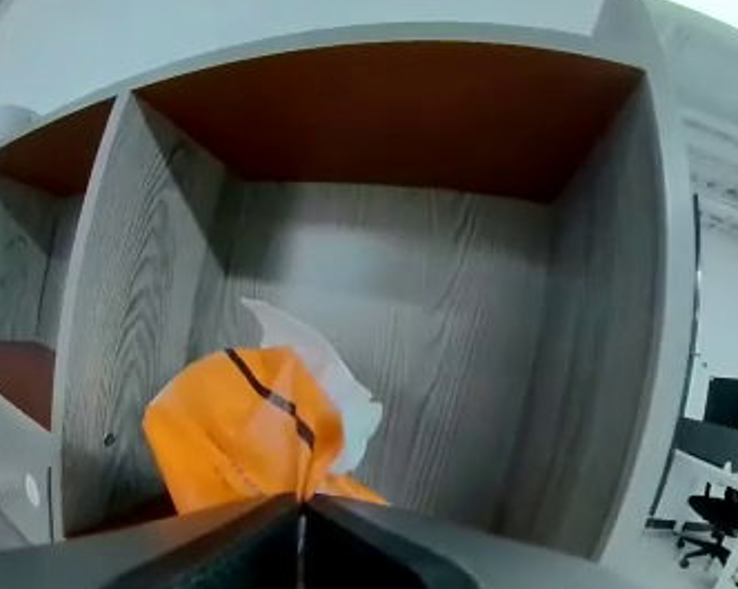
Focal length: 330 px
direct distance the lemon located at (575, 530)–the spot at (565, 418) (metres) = No lemon visible.
true distance the spot at (556, 250) to the spot at (367, 210) (metres) = 0.131
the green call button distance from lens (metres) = Green call button not found.
the orange wrapper camera depth (metres) = 0.130
